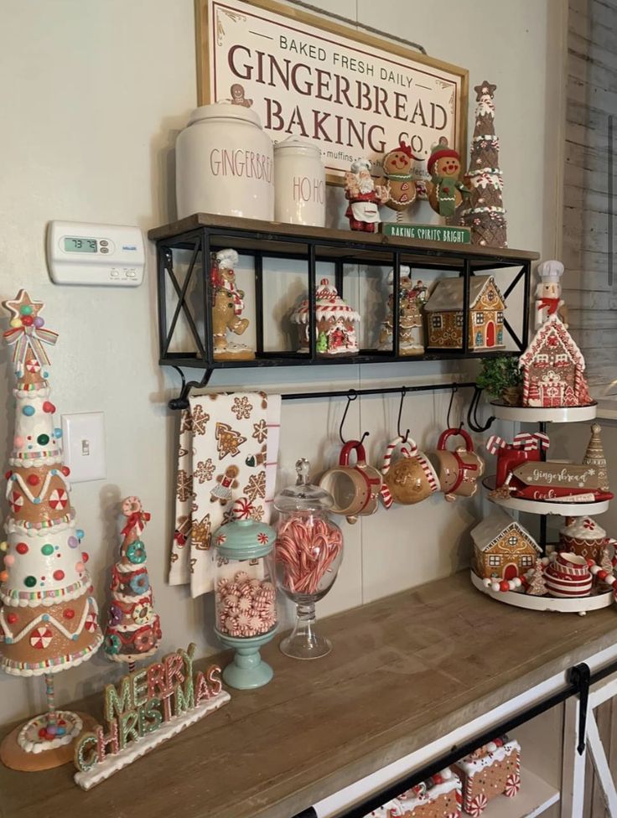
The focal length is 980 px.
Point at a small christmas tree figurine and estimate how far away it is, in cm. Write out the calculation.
Location: (131, 596)
Endpoints: (131, 671), (134, 497)
Apparent span = sqrt((134 - 131)^2 + (671 - 497)^2) = 174 px
Real span ≈ 30.5 cm
Distance from the camera = focal length * real span / apparent span = 980 * 30.5 / 174 = 171.8 cm
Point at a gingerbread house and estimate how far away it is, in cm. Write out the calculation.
Location: (553, 369)
Endpoints: (548, 317), (558, 406)
Apparent span = sqrt((558 - 548)^2 + (406 - 317)^2) = 90 px
Real span ≈ 19.5 cm
Distance from the camera = focal length * real span / apparent span = 980 * 19.5 / 90 = 212.3 cm
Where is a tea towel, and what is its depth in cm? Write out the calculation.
Location: (221, 474)
Endpoints: (184, 583), (248, 392)
Apparent span = sqrt((248 - 184)^2 + (583 - 392)^2) = 201 px
Real span ≈ 37.8 cm
Distance from the camera = focal length * real span / apparent span = 980 * 37.8 / 201 = 184.3 cm
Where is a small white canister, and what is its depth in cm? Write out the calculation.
Location: (225, 164)
Endpoints: (215, 102), (234, 215)
Apparent span = sqrt((234 - 215)^2 + (215 - 102)^2) = 115 px
Real span ≈ 19.8 cm
Distance from the camera = focal length * real span / apparent span = 980 * 19.8 / 115 = 168.7 cm
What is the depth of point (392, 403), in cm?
215.9
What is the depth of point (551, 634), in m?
1.987
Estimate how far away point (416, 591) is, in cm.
222.0
